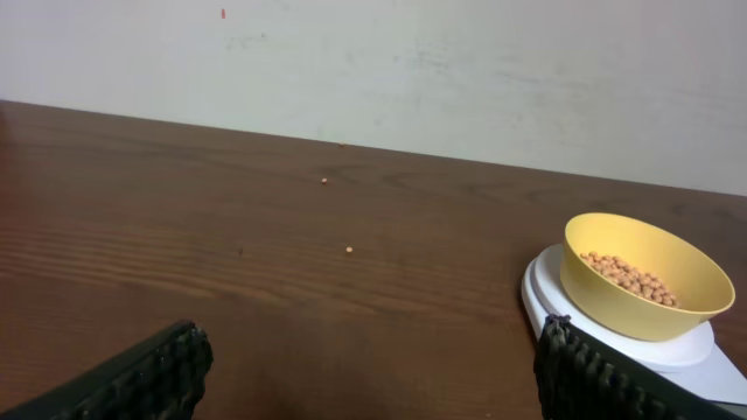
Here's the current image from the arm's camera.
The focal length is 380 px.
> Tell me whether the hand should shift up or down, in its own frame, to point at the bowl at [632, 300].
Down
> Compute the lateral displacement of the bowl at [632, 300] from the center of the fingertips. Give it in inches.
Right: 6.8 in
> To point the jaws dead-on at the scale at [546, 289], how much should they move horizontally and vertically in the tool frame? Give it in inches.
Right: 5.7 in / down: 5.1 in
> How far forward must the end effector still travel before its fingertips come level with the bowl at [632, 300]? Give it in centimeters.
Approx. 13.2 cm
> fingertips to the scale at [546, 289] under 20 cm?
No
